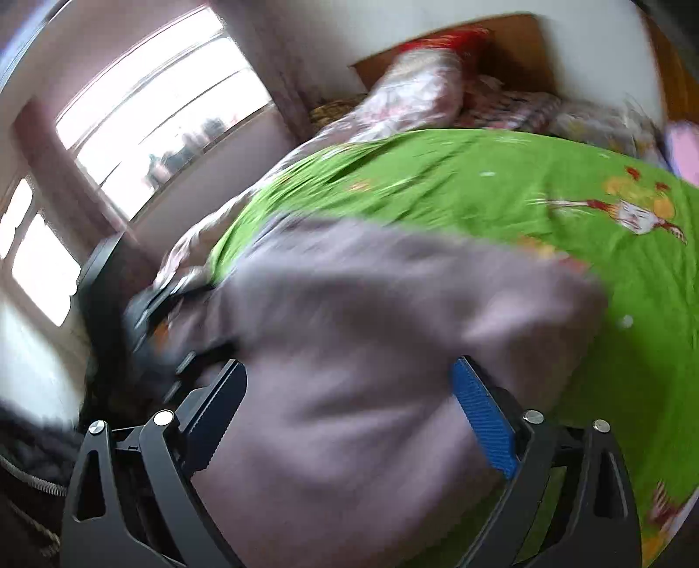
depth of the surface at (230,434):
0.134 m
the surface at (446,441) to the surface at (351,214) dist:
0.334 m
shallower of the sheet located at (481,175) and the surface at (335,180):
the sheet located at (481,175)
